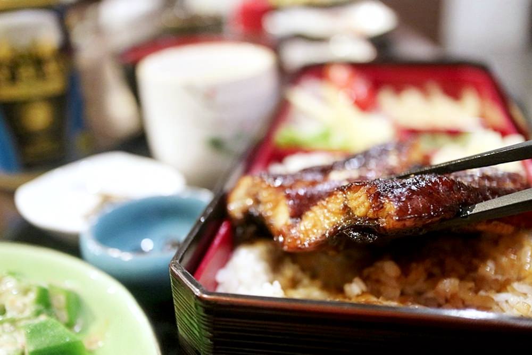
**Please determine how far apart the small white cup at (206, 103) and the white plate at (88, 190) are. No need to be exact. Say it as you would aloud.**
three inches

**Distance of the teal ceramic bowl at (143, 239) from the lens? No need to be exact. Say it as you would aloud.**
fourteen inches

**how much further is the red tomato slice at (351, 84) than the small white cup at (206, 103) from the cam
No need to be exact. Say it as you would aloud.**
three inches

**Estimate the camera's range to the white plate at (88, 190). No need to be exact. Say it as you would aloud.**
fifteen inches

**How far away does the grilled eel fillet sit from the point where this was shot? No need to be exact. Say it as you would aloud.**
eleven inches

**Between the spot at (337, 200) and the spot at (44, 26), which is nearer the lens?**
the spot at (337, 200)

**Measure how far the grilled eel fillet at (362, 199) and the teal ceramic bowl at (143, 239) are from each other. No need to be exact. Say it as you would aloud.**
five inches

